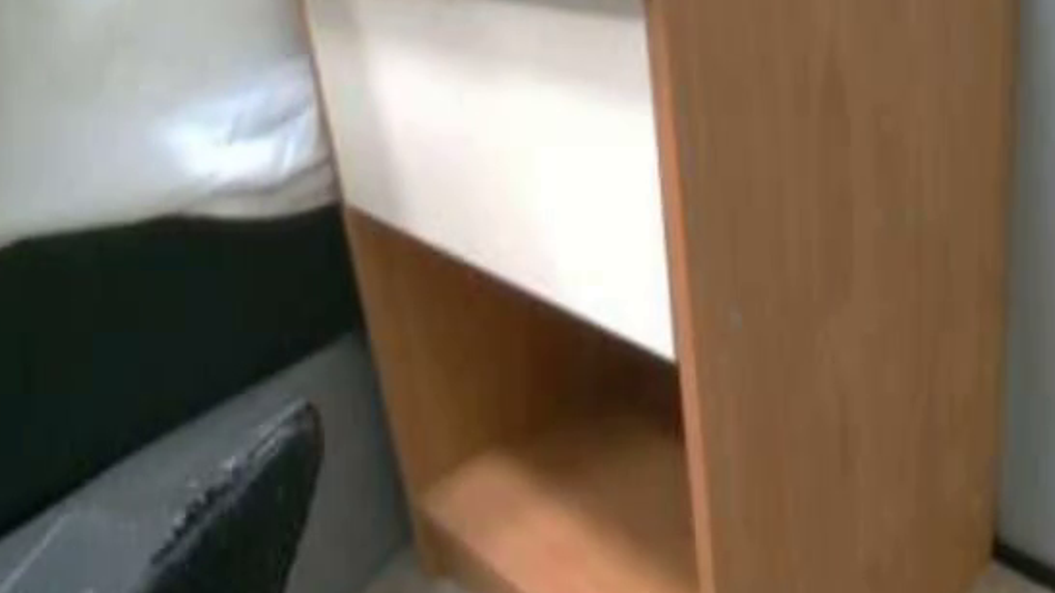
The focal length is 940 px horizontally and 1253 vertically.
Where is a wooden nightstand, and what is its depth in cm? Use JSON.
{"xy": [671, 103], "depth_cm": 45.0}
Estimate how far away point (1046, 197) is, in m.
0.677
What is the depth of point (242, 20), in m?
0.693
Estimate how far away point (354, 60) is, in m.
0.671
